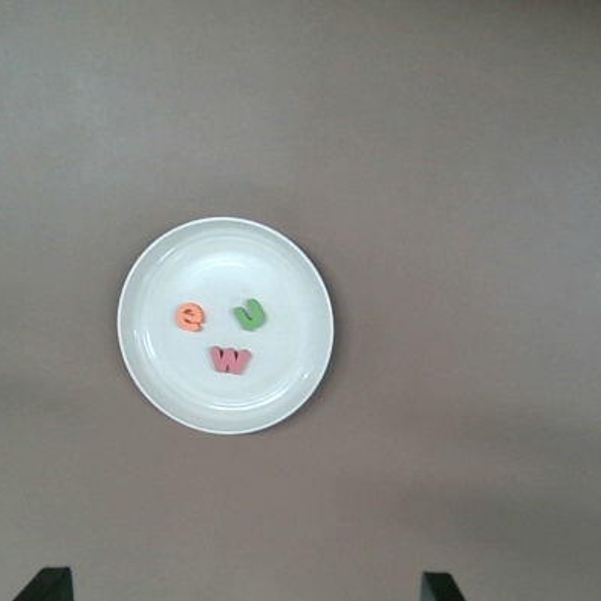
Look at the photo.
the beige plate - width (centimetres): 19.9
